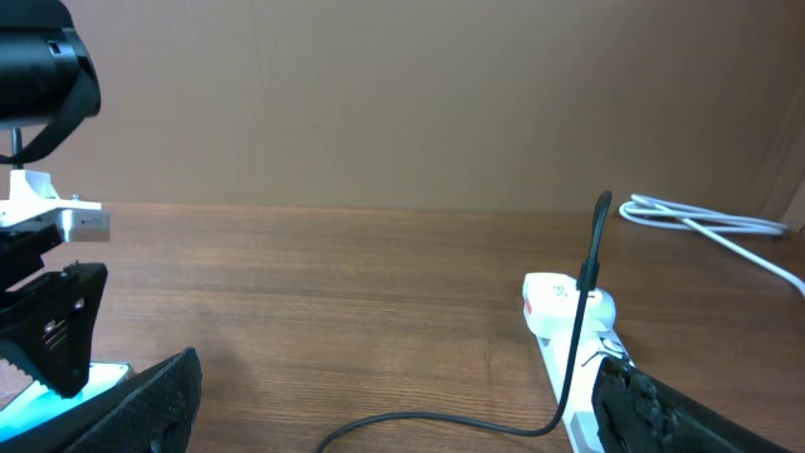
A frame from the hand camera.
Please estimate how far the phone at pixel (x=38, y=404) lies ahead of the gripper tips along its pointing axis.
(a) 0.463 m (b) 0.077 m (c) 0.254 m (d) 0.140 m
d
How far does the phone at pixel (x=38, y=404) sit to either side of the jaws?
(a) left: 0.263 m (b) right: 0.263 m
a
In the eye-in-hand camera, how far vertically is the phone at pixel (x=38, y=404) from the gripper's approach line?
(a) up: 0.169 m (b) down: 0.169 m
b
